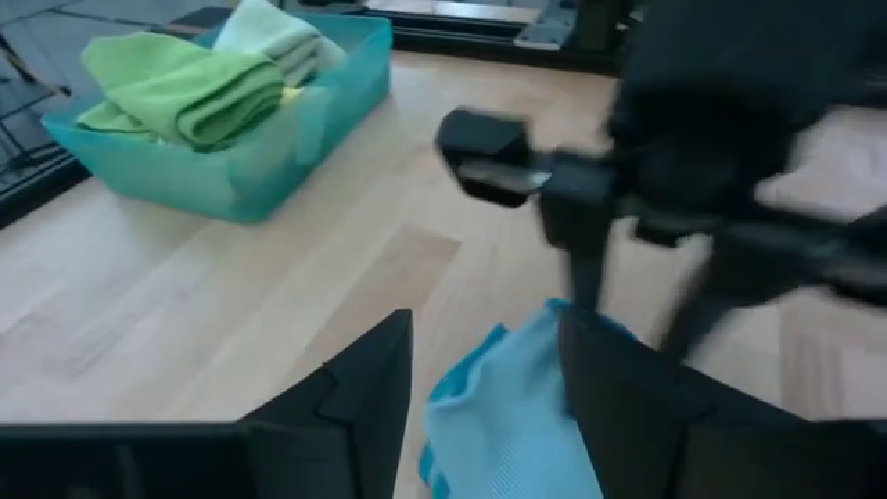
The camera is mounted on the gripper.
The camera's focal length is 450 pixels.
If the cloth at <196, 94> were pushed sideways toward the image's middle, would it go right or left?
right
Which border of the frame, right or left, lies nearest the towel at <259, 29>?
left
